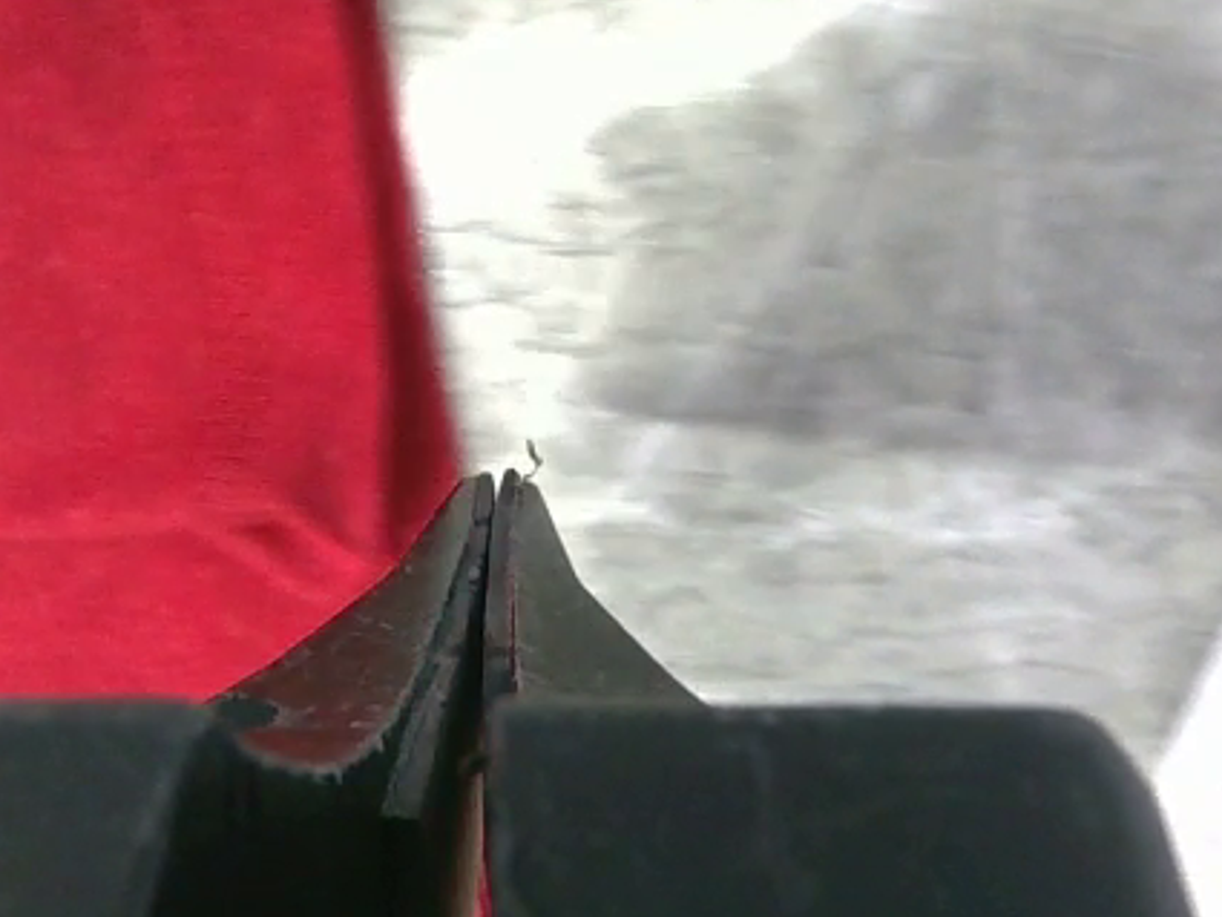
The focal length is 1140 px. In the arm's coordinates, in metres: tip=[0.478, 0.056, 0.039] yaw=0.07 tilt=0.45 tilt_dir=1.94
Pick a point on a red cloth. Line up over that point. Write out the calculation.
Red cloth: at (18, 363)
Spot straight below the gripper: (525, 423)
Gap right in the image ≈ -0.072 m
Gap up in the image ≈ 0.010 m
Image right, in the arm's axes = (cos(yaw), sin(yaw)) = (cos(0.07), sin(0.07)) = (0.998, 0.070)
Image up, in the arm's axes = (-sin(yaw), cos(yaw)) = (-0.070, 0.998)
Move = gap right · image right + gap up · image up = -0.072 · (0.998, 0.070) + 0.010 · (-0.070, 0.998) = (-0.073, 0.005) m
Goal = tip + move = (0.478, 0.056) + (-0.073, 0.005) = (0.405, 0.061) m
Distance to move = √((-0.073)² + 0.005²) = 0.073 m
Lined up before the move (within 0.02 m)? 0.073 ≥ 0.02, so no
